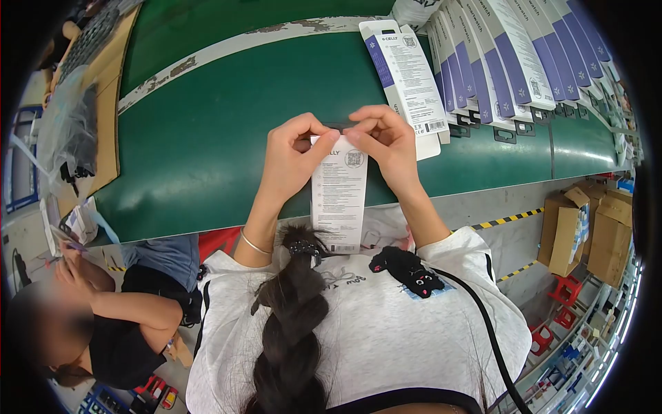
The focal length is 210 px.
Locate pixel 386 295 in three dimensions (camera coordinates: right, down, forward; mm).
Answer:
(60, 81, 193)

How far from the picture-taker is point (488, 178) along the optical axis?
31.4 cm

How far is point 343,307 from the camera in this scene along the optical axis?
0.186 m

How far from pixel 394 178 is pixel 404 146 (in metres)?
0.040

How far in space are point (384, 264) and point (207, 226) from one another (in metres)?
0.297

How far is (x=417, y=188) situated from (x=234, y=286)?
27.6cm

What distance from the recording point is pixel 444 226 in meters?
0.310

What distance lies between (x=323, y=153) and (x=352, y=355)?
205mm

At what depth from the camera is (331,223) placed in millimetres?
302

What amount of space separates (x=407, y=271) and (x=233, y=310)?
0.208 m

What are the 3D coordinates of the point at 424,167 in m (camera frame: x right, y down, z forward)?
(0.160, -0.075, 0.313)

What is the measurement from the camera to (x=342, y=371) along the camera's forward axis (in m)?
0.129

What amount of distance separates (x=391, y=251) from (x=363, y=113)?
17.1 cm

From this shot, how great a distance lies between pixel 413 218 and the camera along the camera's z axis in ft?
0.982

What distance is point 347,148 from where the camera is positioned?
0.245m

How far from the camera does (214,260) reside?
0.314m

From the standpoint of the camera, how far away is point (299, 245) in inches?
9.68

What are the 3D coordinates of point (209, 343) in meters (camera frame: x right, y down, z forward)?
(-0.116, 0.130, 0.158)
